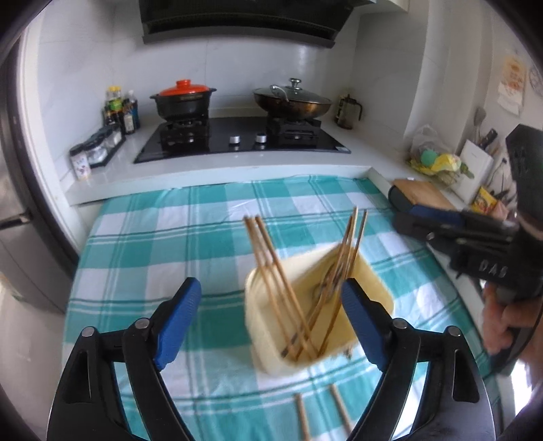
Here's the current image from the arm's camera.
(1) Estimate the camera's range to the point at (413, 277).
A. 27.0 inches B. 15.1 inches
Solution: B
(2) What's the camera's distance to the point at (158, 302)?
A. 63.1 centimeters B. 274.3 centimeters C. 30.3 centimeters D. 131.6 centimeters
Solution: C
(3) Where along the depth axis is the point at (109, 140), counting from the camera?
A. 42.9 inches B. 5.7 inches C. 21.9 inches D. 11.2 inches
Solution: C
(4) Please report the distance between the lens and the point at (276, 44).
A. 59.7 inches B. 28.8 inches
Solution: B
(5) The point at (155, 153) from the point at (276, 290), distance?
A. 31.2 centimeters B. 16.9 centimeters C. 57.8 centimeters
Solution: C
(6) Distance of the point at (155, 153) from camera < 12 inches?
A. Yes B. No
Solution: B
